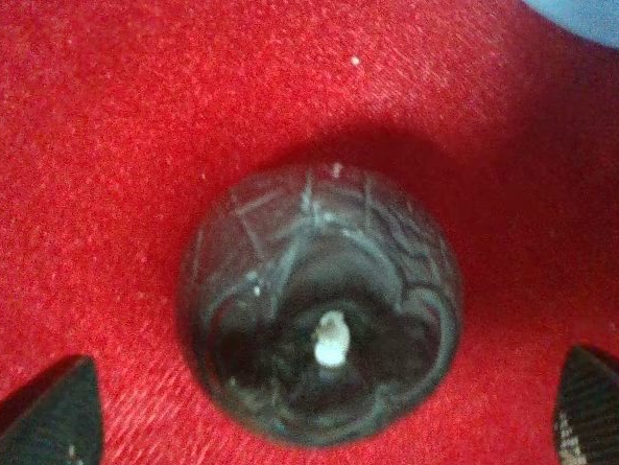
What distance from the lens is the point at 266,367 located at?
109 mm

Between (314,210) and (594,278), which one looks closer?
(314,210)

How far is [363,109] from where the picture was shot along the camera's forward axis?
5.88 inches

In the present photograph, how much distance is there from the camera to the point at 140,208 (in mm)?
148

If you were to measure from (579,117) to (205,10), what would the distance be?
93 mm

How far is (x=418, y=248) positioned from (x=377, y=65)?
55 mm

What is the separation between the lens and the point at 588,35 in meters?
0.135

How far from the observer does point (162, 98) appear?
0.143m

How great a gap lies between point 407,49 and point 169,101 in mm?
56

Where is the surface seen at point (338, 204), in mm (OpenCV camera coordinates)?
(5, -5, 108)

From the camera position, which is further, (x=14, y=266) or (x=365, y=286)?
(x=14, y=266)

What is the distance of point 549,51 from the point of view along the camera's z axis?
0.152 metres

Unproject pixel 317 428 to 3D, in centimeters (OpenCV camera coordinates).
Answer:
(0.1, 3.5, 11.3)

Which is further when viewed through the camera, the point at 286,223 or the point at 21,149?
the point at 21,149

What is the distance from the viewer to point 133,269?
152 mm

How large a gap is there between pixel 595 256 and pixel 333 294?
9.2 cm

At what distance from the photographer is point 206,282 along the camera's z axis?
0.360 ft
